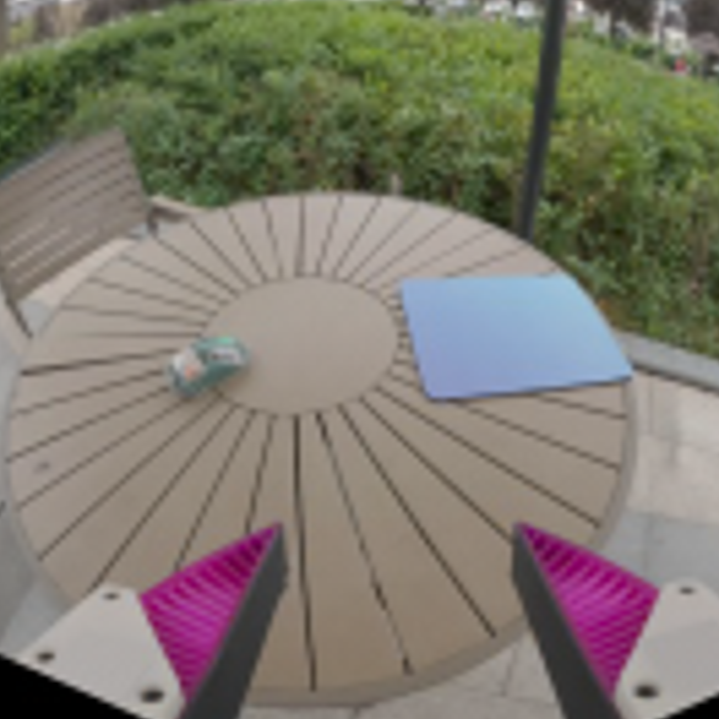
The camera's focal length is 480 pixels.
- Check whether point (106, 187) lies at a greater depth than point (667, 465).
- No
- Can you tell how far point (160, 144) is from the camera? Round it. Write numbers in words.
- Two hundred twenty-two centimetres
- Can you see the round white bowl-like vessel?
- No
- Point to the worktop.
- (340, 482)
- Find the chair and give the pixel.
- (46, 215)
